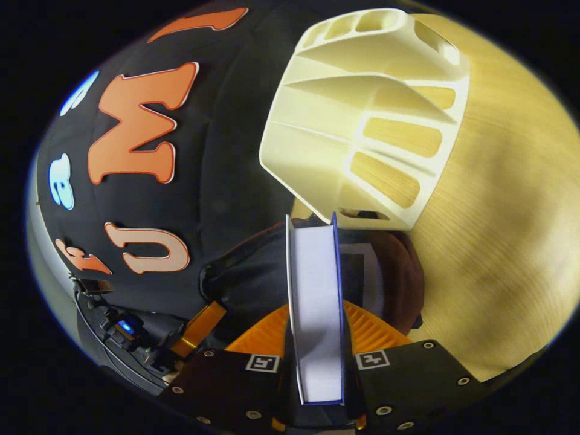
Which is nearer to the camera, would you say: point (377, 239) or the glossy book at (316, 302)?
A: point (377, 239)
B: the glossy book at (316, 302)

B

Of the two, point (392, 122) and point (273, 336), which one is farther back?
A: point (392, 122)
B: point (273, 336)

A

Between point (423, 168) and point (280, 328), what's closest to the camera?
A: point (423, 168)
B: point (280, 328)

B

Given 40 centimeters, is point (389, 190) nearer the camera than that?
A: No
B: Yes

B

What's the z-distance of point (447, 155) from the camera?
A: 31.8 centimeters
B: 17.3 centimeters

B

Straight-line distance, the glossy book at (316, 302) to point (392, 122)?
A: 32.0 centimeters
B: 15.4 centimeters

A

